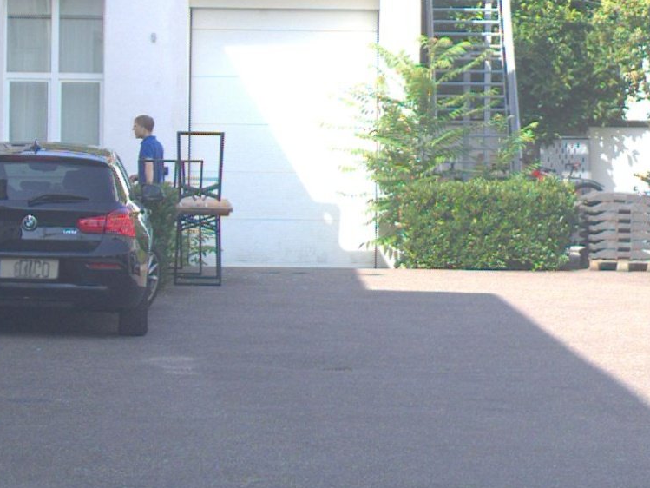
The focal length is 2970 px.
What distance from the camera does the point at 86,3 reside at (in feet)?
125

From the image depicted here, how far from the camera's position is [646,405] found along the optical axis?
57.7 feet

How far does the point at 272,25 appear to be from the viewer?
38.5 m

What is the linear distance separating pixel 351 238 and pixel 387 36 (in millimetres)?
2646

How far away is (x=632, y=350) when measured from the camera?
74.5ft

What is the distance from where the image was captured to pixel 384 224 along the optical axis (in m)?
38.6

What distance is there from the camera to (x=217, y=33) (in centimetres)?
3850

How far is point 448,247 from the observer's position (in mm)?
35889

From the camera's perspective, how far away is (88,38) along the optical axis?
38.4m

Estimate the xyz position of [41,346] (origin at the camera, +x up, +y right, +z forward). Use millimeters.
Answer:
(-721, -2025, 21280)

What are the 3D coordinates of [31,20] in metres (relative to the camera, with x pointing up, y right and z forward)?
(2.85, -3.77, 38.11)

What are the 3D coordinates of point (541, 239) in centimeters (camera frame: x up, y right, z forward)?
(6, 262, 3588)

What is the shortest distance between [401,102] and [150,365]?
17045 millimetres

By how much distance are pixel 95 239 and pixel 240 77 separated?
16.7 meters

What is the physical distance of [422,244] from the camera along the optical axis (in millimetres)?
37667
